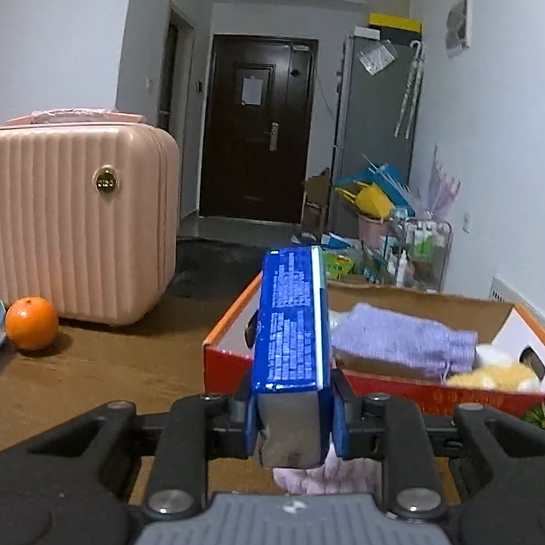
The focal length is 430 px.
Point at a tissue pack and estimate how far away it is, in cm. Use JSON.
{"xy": [290, 371], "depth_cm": 12.4}
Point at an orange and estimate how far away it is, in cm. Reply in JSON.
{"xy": [31, 320], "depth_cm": 38.9}
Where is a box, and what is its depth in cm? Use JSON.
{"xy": [508, 325], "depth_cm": 49.7}
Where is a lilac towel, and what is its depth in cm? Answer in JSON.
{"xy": [426, 346], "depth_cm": 38.1}
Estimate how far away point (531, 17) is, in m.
1.16
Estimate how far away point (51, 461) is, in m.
0.06
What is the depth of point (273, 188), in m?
4.82
